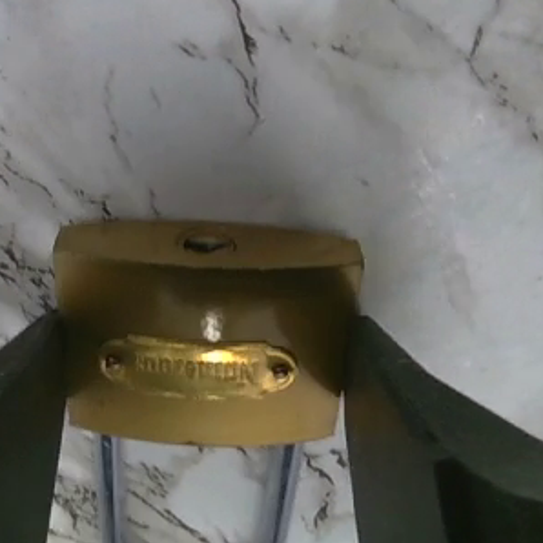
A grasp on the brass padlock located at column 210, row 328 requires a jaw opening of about 5 centimetres.
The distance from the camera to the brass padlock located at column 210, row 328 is 13 centimetres.
